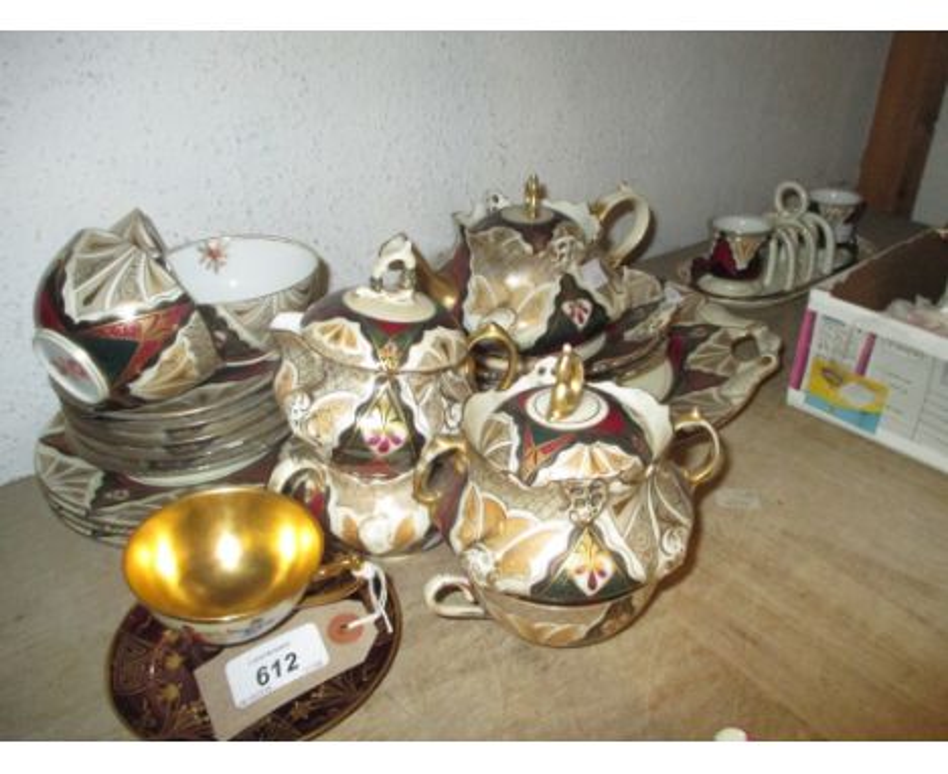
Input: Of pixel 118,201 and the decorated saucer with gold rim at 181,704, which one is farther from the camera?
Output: Pixel 118,201
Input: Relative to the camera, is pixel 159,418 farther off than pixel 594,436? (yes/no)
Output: Yes
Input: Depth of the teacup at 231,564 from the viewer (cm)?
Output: Roughly 55.6 centimetres
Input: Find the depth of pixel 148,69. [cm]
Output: Roughly 61.6 centimetres
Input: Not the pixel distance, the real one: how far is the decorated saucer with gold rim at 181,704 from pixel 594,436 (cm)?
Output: Roughly 22.0 centimetres
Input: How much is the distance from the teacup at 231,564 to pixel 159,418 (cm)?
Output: Roughly 8.9 centimetres
